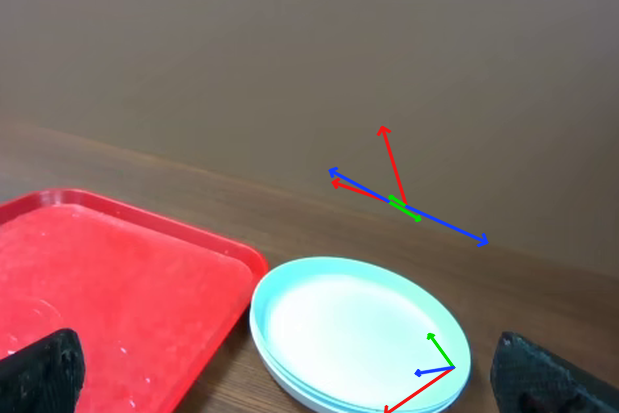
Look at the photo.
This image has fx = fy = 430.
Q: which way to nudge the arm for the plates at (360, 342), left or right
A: Right.
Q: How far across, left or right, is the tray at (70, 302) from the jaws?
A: Left: 7.1 inches.
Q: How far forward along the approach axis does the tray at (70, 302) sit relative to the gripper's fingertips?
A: ~8.2 inches.
